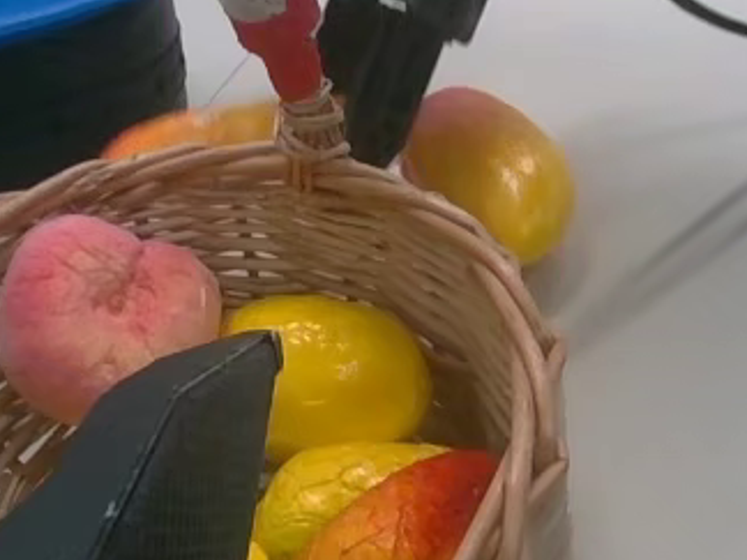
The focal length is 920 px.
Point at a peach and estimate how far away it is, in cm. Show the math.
Position in the image: (100, 300)
Edge pixels: (0, 359), (181, 248)
Apparent size = sqrt((181 - 0)^2 + (359 - 248)^2) = 212 px
Real size: about 5.9 cm
Distance from the camera = focal length * real size / apparent size = 920 * 5.9 / 212 = 25.6 cm
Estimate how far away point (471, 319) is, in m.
0.259
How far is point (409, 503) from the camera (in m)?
0.213
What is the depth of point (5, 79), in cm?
37.4
